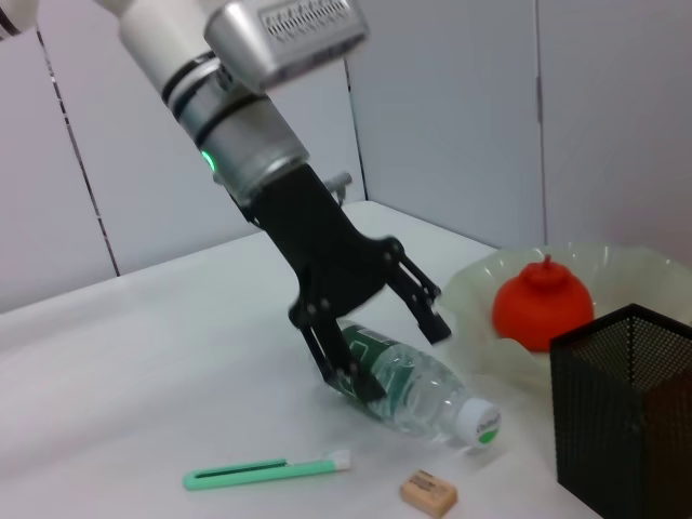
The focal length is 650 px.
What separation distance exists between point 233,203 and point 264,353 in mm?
378

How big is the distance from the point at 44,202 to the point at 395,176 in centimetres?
48.1

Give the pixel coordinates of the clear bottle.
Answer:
(423, 389)

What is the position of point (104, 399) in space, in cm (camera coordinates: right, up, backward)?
(-23.5, -13.1, -62.3)

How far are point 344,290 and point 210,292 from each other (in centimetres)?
44.6

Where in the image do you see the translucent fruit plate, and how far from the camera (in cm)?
(639, 277), 60.5 cm

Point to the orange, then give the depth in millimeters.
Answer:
(539, 307), 571 millimeters

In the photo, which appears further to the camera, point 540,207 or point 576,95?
point 540,207

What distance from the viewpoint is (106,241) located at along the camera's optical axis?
35.95 inches

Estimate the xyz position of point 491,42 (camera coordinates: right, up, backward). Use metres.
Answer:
(0.147, 0.233, -0.702)

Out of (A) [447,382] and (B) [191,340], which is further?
(B) [191,340]

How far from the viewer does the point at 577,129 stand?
25.13 inches

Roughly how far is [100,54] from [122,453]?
52.3 centimetres

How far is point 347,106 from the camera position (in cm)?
101.1

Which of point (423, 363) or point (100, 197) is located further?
point (100, 197)

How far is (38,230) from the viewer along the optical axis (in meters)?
0.867

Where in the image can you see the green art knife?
(264, 473)

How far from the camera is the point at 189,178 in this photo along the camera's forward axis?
3.077ft

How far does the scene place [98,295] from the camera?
0.863 metres

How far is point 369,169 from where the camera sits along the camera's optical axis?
1.043m

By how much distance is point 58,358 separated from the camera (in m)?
0.715
